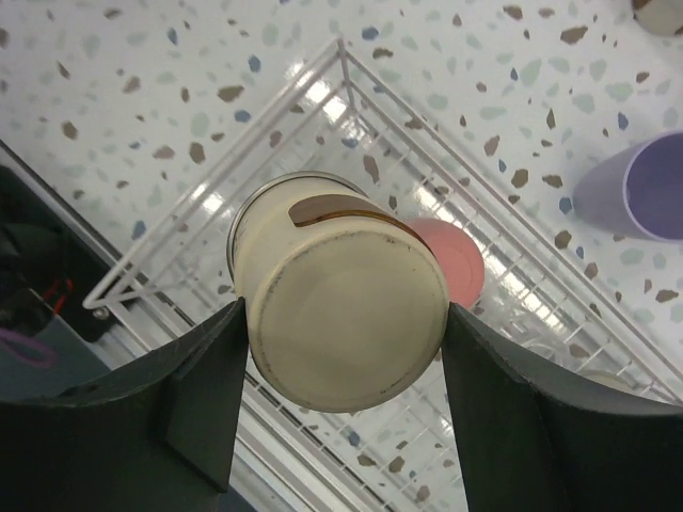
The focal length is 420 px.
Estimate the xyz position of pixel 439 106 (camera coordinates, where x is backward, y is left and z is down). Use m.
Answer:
(-0.396, -0.084, -0.148)

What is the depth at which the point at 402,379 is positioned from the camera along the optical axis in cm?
14.0

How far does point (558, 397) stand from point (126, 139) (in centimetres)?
46.1

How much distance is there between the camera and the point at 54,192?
42.8 centimetres

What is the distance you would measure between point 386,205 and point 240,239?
0.26m

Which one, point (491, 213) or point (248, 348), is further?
point (491, 213)

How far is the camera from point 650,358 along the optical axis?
39.9cm

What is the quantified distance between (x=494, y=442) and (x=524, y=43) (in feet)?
1.33

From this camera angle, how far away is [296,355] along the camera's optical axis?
128 mm

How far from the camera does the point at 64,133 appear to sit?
0.42m

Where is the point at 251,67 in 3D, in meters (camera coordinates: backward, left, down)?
(-0.405, 0.096, -0.189)

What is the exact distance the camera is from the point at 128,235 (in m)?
0.42

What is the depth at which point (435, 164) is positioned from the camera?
39.9cm

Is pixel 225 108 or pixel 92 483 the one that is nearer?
pixel 92 483

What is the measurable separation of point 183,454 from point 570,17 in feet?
1.52

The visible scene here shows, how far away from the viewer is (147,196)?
421 mm

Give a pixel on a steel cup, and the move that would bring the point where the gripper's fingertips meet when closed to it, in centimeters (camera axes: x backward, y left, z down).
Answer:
(340, 304), offset (2.2, 0.1, -0.5)

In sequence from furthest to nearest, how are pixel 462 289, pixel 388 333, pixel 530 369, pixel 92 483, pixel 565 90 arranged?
pixel 565 90
pixel 462 289
pixel 388 333
pixel 530 369
pixel 92 483
